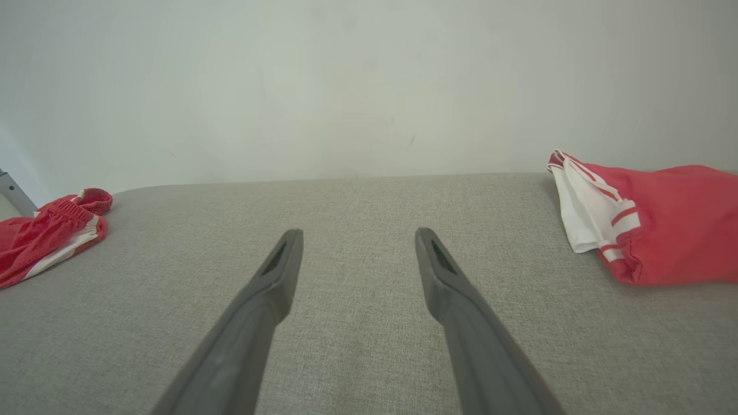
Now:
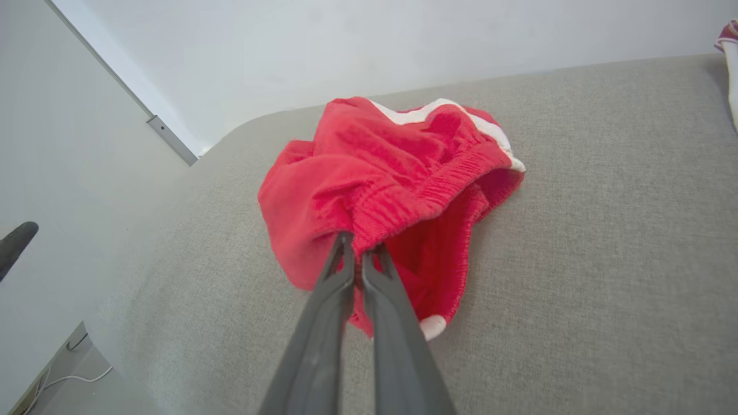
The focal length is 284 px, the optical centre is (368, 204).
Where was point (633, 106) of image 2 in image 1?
[488, 217]
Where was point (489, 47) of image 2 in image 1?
[379, 149]
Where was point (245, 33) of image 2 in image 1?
[135, 101]
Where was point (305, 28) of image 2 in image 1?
[204, 107]
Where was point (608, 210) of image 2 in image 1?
hidden
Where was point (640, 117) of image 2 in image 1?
[493, 228]
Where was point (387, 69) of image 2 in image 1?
[287, 156]
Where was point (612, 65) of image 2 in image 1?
[473, 177]
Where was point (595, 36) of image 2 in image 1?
[463, 150]
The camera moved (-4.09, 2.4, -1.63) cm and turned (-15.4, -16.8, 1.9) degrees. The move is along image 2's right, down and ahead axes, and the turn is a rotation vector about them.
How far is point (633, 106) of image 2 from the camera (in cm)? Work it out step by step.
Same point in image 1: (488, 217)
Lens distortion: too large to triangulate
Depth: about 22.1 cm
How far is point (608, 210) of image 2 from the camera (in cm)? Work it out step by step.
Same point in image 1: hidden, so can't triangulate
Depth: about 17.0 cm
